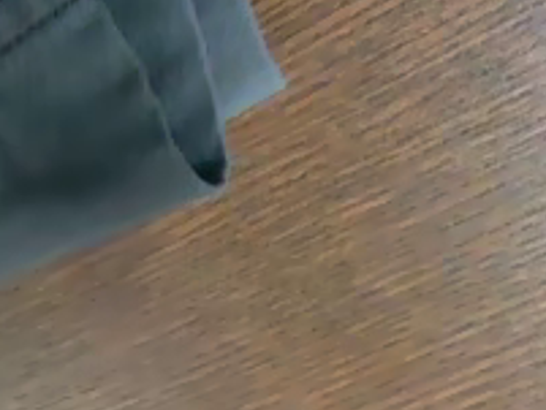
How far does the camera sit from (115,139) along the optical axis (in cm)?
14.0

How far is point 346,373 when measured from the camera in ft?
0.59

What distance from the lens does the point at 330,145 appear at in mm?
163

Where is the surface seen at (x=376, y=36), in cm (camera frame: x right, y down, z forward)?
(1.7, -2.8, 15.6)

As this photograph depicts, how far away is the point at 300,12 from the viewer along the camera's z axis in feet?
0.51

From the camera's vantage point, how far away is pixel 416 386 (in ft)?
0.59

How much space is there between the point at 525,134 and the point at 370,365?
5.3cm

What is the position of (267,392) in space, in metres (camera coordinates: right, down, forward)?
(-0.001, 0.039, 0.181)

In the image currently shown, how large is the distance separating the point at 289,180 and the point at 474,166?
33mm

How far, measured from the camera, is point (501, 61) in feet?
0.51

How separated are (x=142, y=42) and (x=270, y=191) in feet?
0.13

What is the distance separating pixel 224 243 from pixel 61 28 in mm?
54

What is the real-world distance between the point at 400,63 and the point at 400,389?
6.5cm

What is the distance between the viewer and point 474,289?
0.561 ft

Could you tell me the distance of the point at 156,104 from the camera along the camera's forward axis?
0.459 ft

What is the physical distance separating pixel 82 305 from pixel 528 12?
98 millimetres

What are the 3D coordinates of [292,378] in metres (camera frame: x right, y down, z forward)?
(0.004, 0.036, 0.180)

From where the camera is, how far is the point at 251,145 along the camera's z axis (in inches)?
6.47
